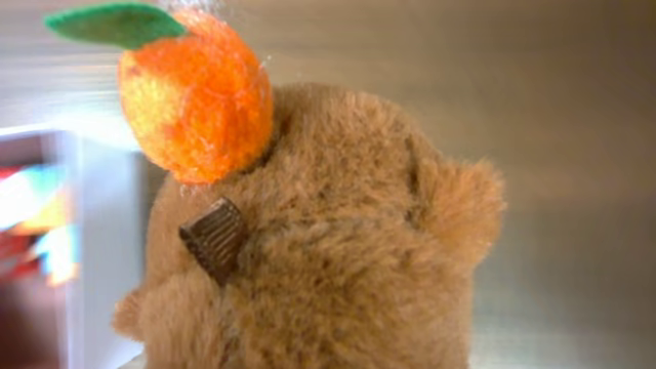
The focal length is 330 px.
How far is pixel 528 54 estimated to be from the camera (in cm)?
32.7

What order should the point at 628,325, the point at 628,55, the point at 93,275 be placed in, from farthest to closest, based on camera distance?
the point at 628,55 → the point at 628,325 → the point at 93,275

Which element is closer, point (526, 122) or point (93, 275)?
point (93, 275)

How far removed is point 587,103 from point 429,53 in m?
0.159

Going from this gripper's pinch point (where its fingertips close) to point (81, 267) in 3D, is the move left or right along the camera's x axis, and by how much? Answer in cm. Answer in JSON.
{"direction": "left", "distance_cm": 18.5}

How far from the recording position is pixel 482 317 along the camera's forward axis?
29.8 cm

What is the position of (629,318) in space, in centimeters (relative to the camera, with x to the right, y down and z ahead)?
(27.1, 12.0, 29.3)

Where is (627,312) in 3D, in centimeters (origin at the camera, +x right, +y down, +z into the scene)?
(27.0, 11.5, 29.4)

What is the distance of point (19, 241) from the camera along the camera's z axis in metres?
0.318

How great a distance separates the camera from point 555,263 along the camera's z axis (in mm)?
301

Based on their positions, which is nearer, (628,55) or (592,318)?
(592,318)

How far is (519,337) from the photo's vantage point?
295 millimetres

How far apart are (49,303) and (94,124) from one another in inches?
7.01

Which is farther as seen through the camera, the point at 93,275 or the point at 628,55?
the point at 628,55

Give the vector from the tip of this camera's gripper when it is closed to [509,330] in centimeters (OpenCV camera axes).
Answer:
(16.6, 9.7, 20.1)

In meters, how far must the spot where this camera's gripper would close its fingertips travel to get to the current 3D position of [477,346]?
0.267

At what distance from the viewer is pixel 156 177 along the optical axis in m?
0.324

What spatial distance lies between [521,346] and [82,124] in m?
0.471

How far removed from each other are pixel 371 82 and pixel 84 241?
11.16 inches

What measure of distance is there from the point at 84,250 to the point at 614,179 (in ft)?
1.521

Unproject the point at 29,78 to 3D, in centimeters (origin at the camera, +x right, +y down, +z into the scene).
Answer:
(-30.9, -11.0, 34.4)

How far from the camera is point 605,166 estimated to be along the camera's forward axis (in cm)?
31.1

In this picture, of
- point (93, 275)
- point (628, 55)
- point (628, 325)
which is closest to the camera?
point (93, 275)

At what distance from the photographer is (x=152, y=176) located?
0.325m

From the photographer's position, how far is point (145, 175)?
32.6 cm

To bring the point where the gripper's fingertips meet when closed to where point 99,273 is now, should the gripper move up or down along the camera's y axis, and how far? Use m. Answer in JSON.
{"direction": "down", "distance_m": 0.039}

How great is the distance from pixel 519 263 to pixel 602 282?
0.075 metres
